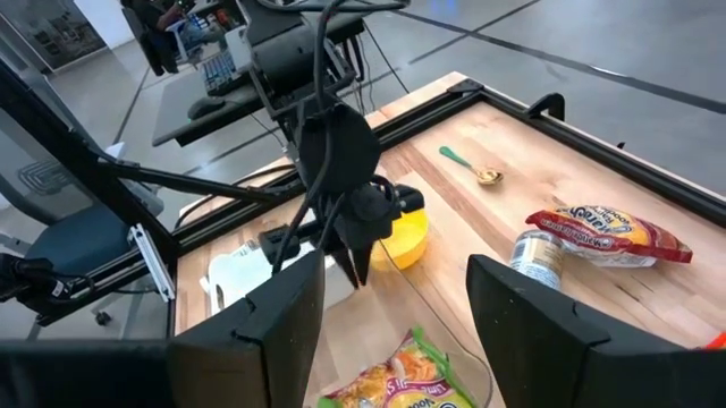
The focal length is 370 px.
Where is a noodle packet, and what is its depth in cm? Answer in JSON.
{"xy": [606, 236], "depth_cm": 40.1}
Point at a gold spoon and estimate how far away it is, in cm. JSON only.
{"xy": [488, 176], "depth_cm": 61.5}
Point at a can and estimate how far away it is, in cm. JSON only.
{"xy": [538, 255], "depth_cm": 42.7}
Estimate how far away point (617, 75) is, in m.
2.146
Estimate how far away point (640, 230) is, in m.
0.394
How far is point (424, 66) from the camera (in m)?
3.032
